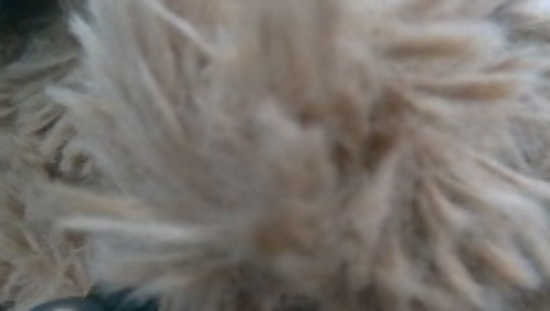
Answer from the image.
Q: Need depth of the spot at pixel [408, 25] from the camera. (in mm) Roughly is fine.
A: The spot at pixel [408, 25] sits about 76 millimetres away.
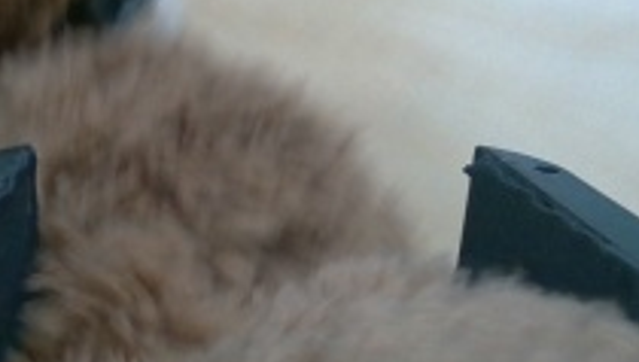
Q: Need depth of the spot at pixel [342, 86] from the camera. (in mm) Roughly is fine.
A: The spot at pixel [342, 86] sits about 301 millimetres away.
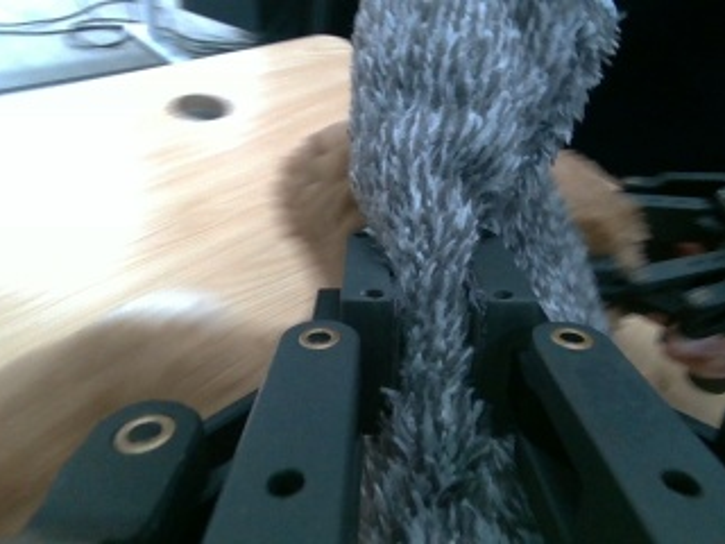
Q: Need depth of the spot at pixel [30, 325] from the camera. (in mm) Roughly is fine.
A: The spot at pixel [30, 325] sits about 260 millimetres away.
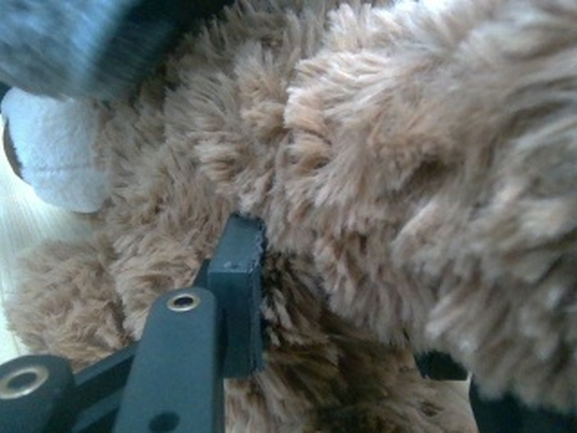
Q: Need depth of the spot at pixel [388, 83] from the camera. (in mm) Roughly is fine.
A: The spot at pixel [388, 83] sits about 70 millimetres away.
